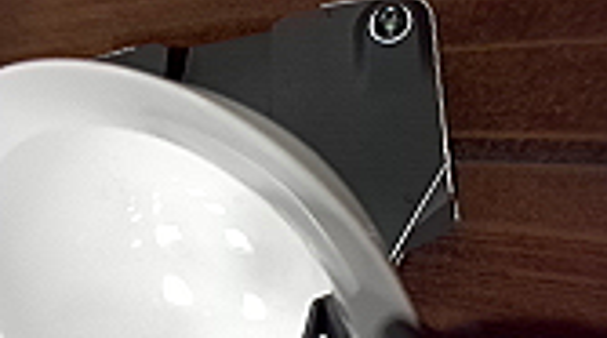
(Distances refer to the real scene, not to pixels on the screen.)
pixel (19, 89) ↔ pixel (161, 318) distance	4.4 in
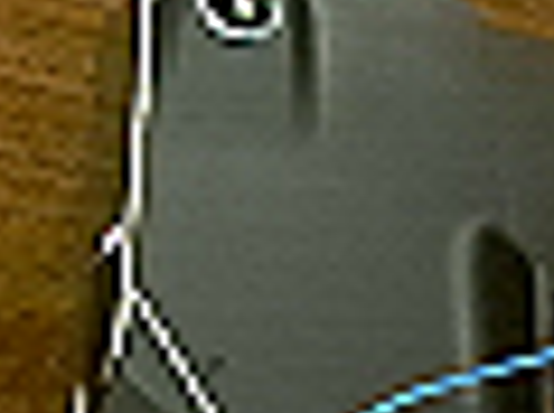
pixel (521, 361) ↔ pixel (248, 136) distance	8.1 in
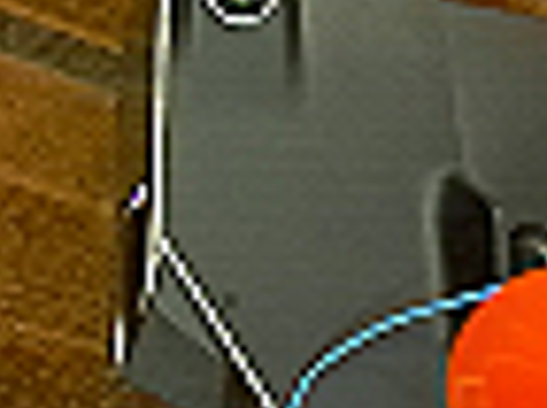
pixel (65, 396) ↔ pixel (26, 111) distance	11.1 in
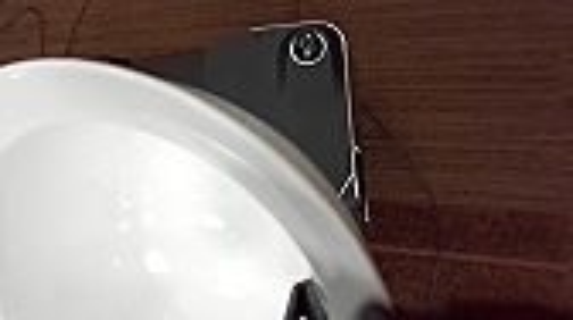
pixel (322, 236) ↔ the white bowl located at (144, 205) distance	3.6 in
